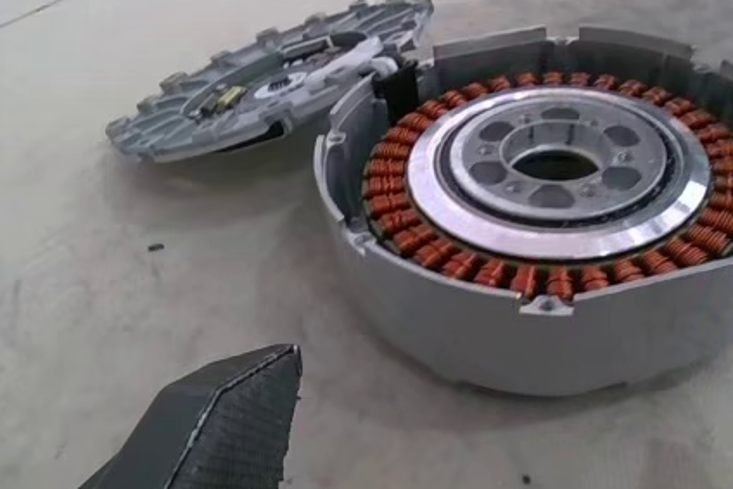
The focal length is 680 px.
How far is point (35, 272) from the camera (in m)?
0.147
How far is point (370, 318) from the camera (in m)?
0.128
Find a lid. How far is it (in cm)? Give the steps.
Pixel: (254, 92)
Edges: (126, 153), (433, 6)
Apparent size = √((433 − 126)² + (153 − 6)²) = 340 px
Physical size ≈ 8.9 cm
Distance from the camera = focal length × physical size ÷ apparent size = 680 × 8.9 ÷ 340 = 17.8 cm
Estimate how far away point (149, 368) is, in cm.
12.6
